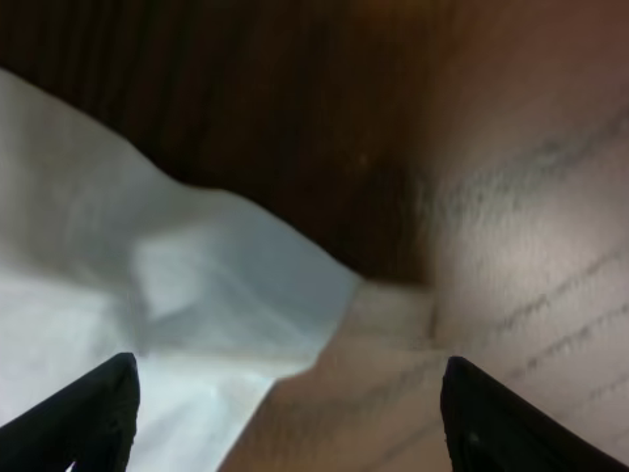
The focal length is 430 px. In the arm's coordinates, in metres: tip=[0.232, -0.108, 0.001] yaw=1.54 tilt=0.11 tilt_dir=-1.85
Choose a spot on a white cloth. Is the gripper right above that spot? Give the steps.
White cloth: pixel (60, 261)
Where the gripper would land: (297, 347)
Offset right in the image ≈ -0.061 m
Offset up in the image ≈ 0.021 m
Image right, in the arm's axes = (cos(yaw), sin(yaw)) = (cos(1.54), sin(1.54)) = (0.031, 1.000)
Image up, in the arm's axes = (-sin(yaw), cos(yaw)) = (-1.000, 0.031)
Move = offset right × image right + offset up × image up = -0.061 × (0.031, 1.000) + 0.021 × (-1.000, 0.031) = (-0.023, -0.060) m
Target = tip + move = (0.232, -0.108) + (-0.023, -0.060) = (0.209, -0.168) m
Distance to move = √((-0.023)² + (-0.060)²) = 0.064 m
Lined up (within 0.02 m)? 0.064 ≥ 0.02, so no
